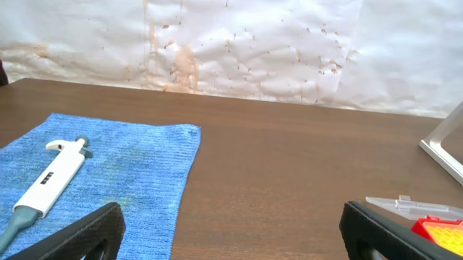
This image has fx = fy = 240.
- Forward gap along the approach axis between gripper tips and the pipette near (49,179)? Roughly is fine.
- 6 in in the pointing direction.
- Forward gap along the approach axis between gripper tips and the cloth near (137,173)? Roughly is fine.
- 8 in in the pointing direction.
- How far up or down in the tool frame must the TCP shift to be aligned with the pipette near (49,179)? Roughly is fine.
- Move 4 in down.
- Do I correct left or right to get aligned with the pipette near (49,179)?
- Confirmed: left.
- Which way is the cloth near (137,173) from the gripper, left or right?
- Hmm, left.
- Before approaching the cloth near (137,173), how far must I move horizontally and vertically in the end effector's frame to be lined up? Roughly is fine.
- Move the gripper 6 in left and 5 in down.
